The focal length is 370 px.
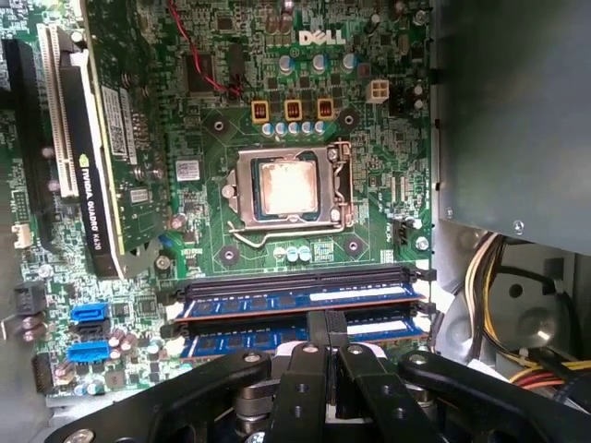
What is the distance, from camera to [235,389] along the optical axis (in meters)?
0.105

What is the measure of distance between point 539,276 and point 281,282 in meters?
0.176

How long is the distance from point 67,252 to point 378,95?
0.199 meters

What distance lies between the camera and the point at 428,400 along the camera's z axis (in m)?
0.105

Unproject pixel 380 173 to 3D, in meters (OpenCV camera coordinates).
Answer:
(0.051, -0.031, 0.219)

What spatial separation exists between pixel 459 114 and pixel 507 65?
0.044 metres

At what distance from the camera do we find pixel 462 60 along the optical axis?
0.195m

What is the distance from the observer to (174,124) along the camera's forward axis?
206 millimetres

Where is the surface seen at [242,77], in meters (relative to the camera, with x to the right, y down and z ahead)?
(-0.030, -0.083, 0.204)

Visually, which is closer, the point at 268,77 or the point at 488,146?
the point at 488,146

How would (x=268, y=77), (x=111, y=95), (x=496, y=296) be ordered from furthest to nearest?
(x=496, y=296) > (x=268, y=77) > (x=111, y=95)

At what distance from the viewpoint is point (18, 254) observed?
0.673ft

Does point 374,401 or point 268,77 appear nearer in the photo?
point 374,401

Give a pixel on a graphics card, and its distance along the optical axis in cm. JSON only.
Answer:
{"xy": [102, 149], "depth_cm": 13.7}

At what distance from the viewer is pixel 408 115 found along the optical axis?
8.49 inches

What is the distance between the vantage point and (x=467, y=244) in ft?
0.787

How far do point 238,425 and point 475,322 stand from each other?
0.622 ft

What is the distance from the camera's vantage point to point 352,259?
0.225 m

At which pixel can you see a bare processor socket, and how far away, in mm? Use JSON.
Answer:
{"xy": [284, 189], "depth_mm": 210}
